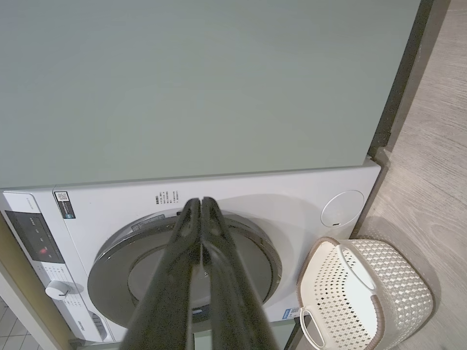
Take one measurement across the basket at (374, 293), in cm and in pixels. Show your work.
Real span ≈ 31.4 cm
Opposite edges: (297, 293), (432, 293)
Span in the image = 432 - 297 = 135 px
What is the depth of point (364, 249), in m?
0.499
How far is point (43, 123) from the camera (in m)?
0.372
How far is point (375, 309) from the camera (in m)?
0.400
